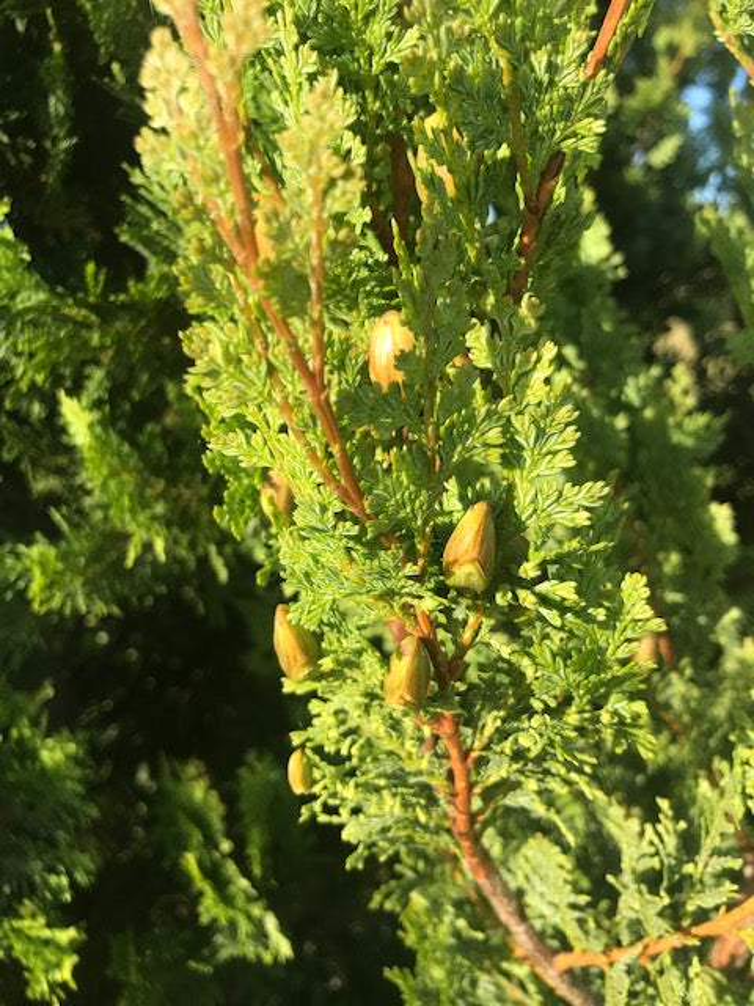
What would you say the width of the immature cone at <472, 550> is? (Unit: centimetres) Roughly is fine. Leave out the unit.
1
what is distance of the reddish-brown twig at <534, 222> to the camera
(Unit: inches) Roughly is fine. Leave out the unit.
12
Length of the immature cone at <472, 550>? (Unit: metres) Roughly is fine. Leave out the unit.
0.02
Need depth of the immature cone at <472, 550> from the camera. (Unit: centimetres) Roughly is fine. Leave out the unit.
27
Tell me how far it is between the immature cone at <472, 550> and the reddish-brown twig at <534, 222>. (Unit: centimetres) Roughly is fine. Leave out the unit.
9
